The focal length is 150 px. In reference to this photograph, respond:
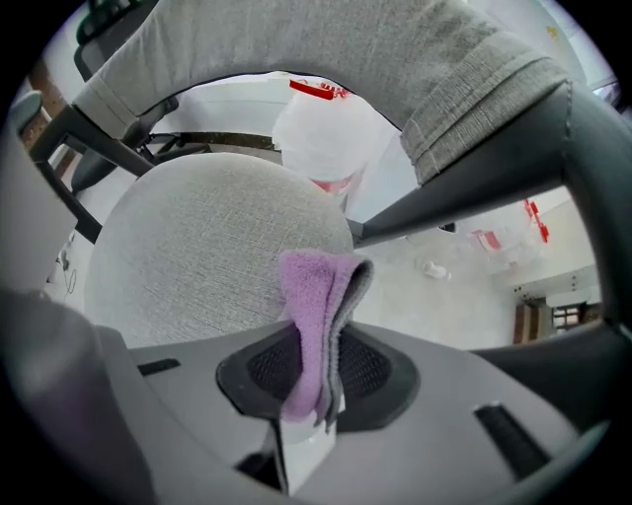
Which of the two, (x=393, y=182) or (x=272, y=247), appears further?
(x=393, y=182)

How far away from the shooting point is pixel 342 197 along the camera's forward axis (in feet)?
1.81

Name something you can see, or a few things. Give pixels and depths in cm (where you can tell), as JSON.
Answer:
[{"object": "thick dark strut", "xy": [465, 187]}, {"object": "seat", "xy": [207, 248], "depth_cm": 13.3}, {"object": "cloth", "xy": [318, 301], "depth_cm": 9.2}, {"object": "white bag", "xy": [318, 137], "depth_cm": 30.8}]

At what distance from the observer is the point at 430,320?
0.58m

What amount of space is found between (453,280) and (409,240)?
1.227ft

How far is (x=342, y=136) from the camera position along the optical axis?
0.31 metres

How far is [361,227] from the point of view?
213mm

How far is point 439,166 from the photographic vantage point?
7.4 centimetres

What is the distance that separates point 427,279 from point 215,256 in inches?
32.67

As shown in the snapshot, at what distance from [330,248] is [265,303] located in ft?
0.28

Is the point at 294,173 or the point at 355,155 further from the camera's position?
the point at 355,155

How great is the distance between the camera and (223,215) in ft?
0.49

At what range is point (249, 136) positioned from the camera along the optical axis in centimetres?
67.4

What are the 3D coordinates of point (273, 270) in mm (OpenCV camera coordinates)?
(-46, 22, 138)

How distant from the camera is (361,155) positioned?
0.37 meters

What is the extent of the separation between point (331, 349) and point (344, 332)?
0.02 metres

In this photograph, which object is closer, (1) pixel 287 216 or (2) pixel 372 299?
(1) pixel 287 216

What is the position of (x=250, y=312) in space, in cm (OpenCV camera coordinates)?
(-6.4, 5.8, 12.0)
